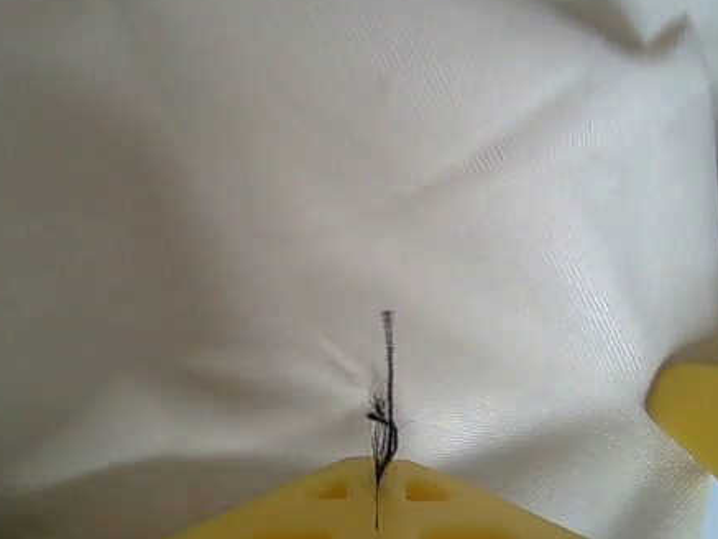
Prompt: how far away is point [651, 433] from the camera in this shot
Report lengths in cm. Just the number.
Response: 16.1

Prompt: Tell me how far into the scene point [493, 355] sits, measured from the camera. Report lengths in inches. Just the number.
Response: 6.0

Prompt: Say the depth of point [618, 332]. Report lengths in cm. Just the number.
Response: 15.7

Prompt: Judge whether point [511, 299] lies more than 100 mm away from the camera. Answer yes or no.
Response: yes

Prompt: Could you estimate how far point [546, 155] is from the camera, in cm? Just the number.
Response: 15.6

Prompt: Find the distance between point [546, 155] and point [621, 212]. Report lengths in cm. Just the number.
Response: 2.4

